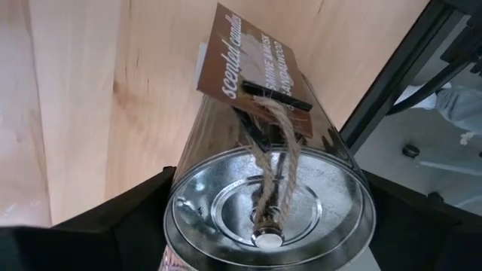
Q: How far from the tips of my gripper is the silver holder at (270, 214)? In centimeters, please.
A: 2.8
